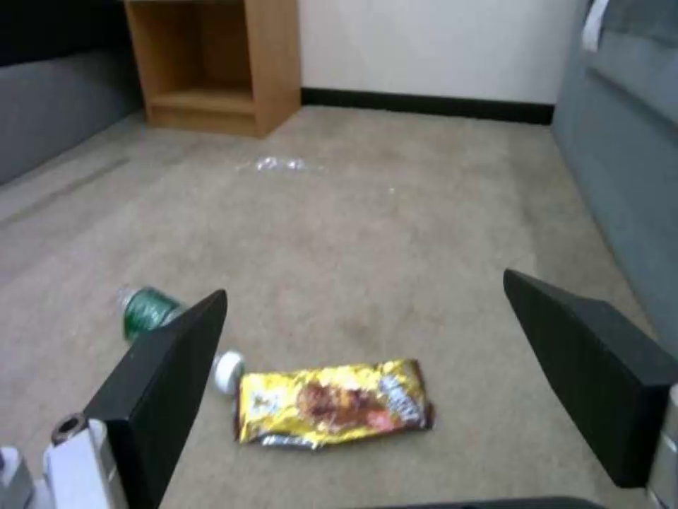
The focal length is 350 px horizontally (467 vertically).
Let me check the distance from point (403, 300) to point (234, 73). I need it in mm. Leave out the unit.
1024

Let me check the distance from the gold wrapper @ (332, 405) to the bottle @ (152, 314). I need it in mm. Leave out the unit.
215

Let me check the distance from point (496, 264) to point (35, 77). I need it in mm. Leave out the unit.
1094

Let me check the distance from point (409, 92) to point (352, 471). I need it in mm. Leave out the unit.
1019

